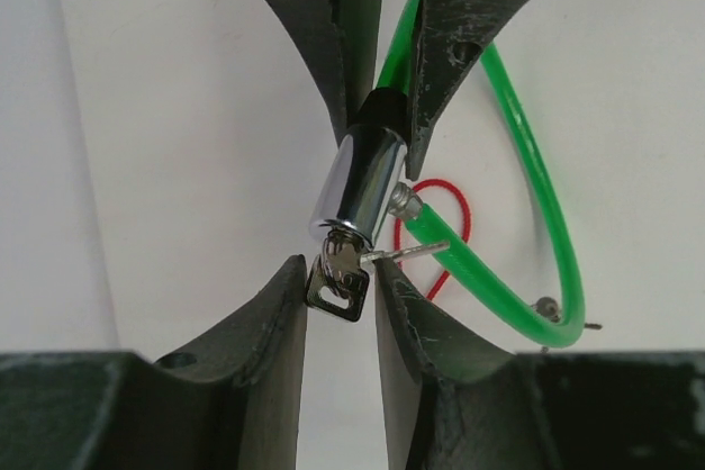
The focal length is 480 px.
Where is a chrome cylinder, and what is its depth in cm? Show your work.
Pixel: (372, 152)
Edges: (329, 176), (389, 197)
Size in the image = √((389 - 329)² + (197 - 176)²) = 64 px
Physical size ≈ 2.0 cm
Distance from the camera = focal length · physical size / size in the image = 480 · 2.0 / 64 = 15.0 cm
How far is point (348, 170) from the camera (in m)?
0.151
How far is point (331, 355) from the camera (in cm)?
44.5
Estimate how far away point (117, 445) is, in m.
0.033
